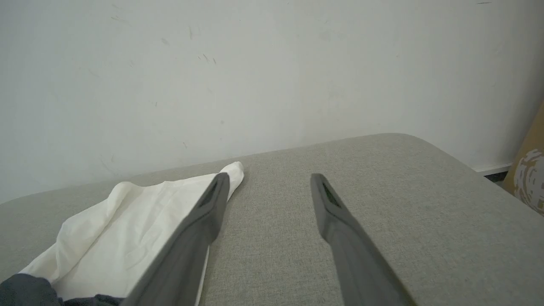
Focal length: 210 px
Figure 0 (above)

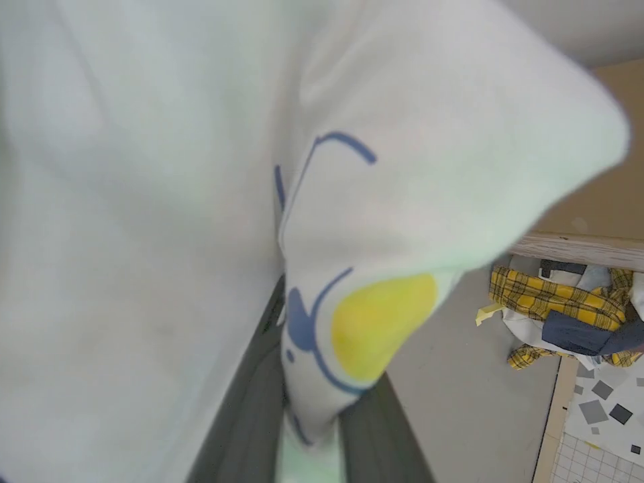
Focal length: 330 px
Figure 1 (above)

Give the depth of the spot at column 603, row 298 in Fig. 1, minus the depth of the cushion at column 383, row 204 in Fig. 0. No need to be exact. 24 inches
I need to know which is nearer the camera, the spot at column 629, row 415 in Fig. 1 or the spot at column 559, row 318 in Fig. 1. the spot at column 559, row 318 in Fig. 1
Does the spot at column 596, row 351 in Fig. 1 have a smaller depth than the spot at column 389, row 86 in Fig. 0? no
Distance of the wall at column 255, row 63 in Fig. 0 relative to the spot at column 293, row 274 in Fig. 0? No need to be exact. approximately 17 inches
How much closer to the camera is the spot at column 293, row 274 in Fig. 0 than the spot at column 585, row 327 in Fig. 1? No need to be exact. 27 inches
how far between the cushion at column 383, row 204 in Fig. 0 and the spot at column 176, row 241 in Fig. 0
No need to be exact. approximately 10 inches
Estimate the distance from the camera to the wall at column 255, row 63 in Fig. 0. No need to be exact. approximately 19 inches
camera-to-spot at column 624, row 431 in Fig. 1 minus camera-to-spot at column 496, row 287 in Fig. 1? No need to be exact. approximately 13 inches
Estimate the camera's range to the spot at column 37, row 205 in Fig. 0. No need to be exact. approximately 17 inches
